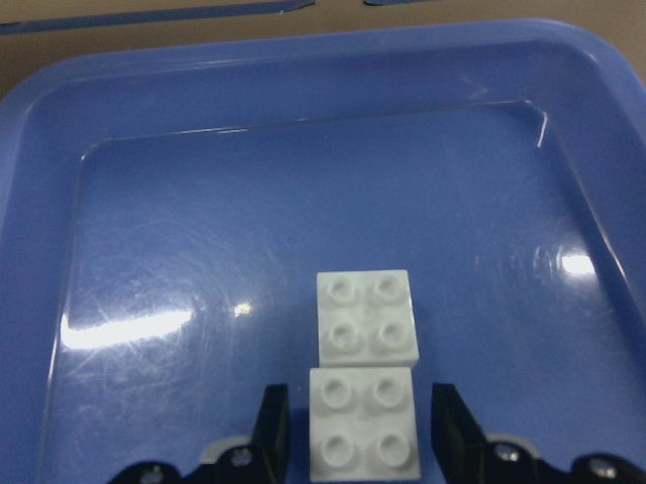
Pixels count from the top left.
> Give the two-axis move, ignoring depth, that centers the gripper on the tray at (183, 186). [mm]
74 to the left / 77 up
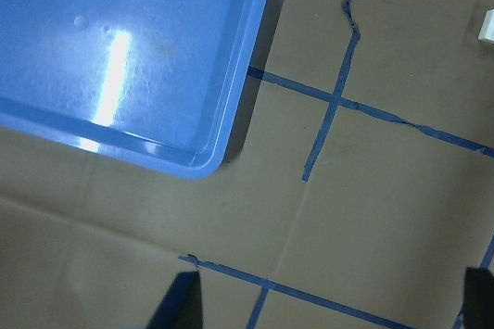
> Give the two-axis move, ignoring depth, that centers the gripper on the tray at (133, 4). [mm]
198 to the left / 155 up
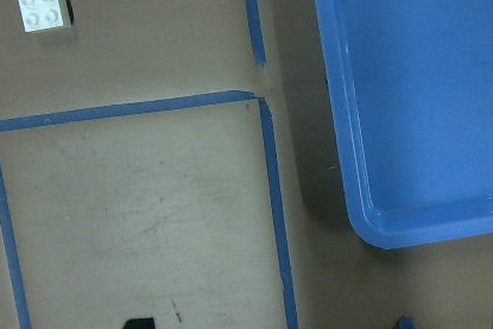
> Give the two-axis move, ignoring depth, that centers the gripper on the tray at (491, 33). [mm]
164 to the right / 101 up
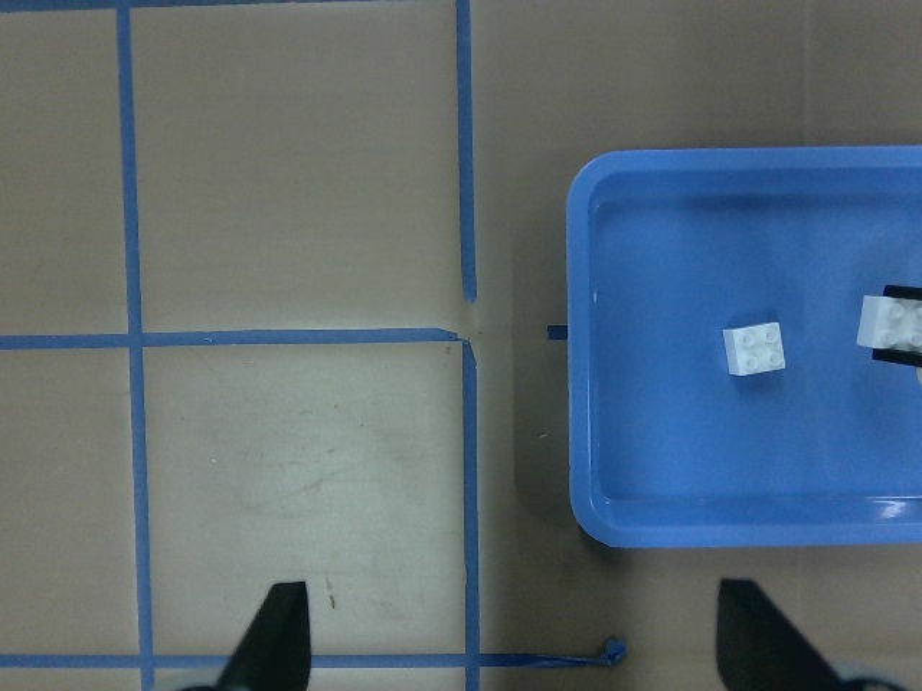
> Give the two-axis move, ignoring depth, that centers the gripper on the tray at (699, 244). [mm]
151 to the right / 95 up
